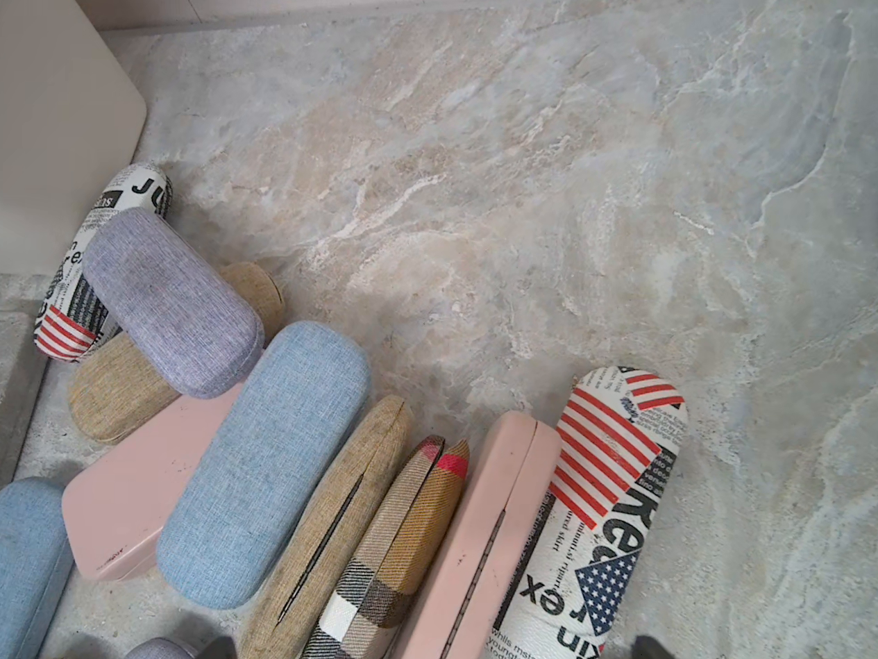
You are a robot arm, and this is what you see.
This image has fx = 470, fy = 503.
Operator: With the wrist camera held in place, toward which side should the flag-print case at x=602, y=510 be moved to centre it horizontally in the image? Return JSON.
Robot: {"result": "left"}
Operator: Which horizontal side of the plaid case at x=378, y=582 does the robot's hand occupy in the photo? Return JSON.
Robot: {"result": "right"}
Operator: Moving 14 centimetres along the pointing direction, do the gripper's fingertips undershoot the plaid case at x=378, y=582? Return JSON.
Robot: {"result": false}
